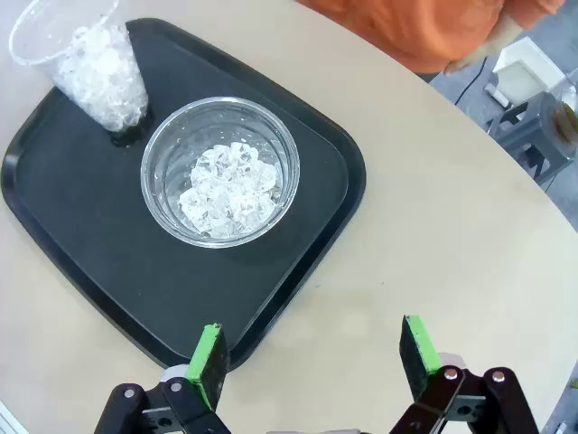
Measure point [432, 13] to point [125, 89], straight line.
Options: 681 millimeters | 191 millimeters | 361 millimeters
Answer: 361 millimeters
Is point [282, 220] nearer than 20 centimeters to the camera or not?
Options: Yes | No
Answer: No
